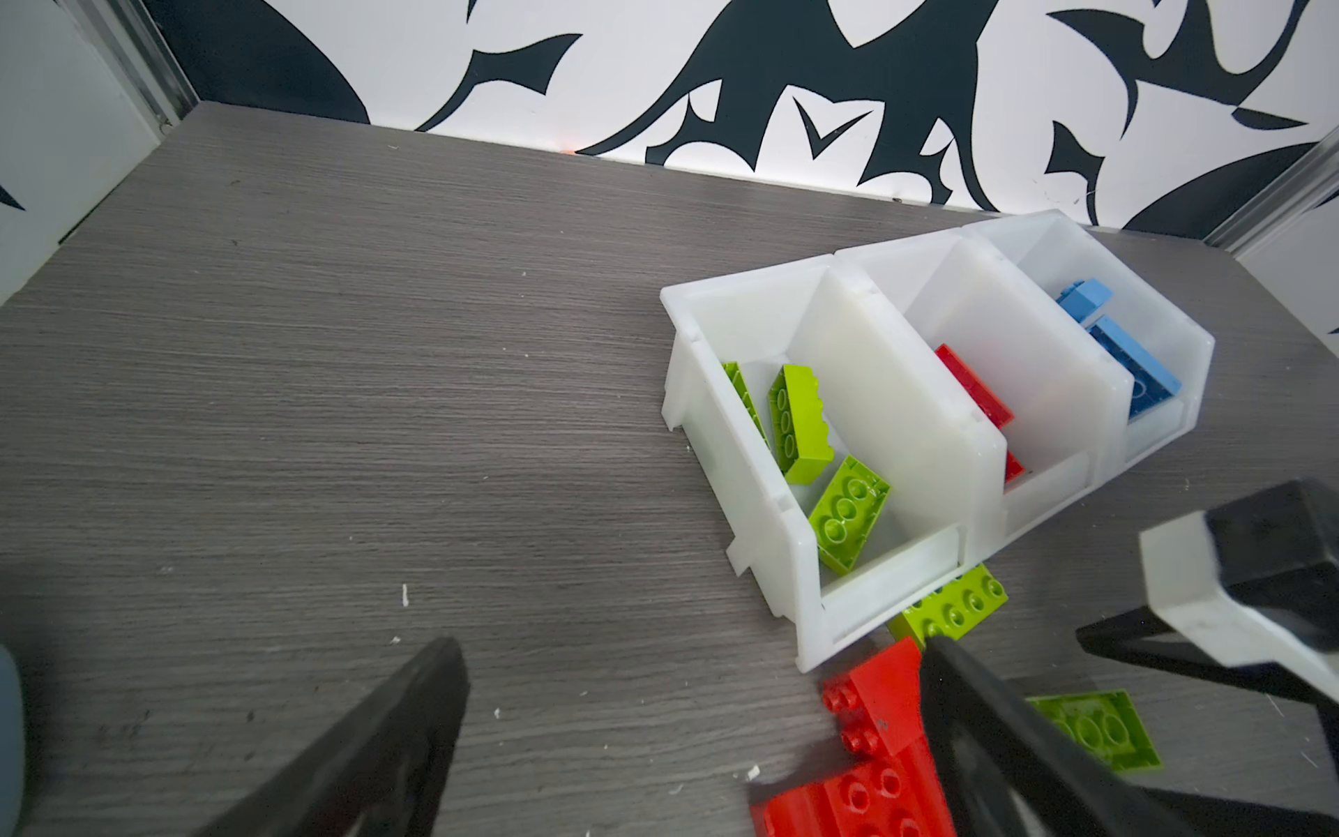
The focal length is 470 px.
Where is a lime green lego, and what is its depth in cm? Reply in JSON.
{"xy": [806, 455], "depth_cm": 26.5}
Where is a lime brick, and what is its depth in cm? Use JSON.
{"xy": [844, 518], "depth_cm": 26.8}
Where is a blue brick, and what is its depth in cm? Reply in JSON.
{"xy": [1155, 381], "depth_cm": 31.7}
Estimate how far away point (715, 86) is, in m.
0.454
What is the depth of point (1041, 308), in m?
0.305
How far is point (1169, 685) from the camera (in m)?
0.266
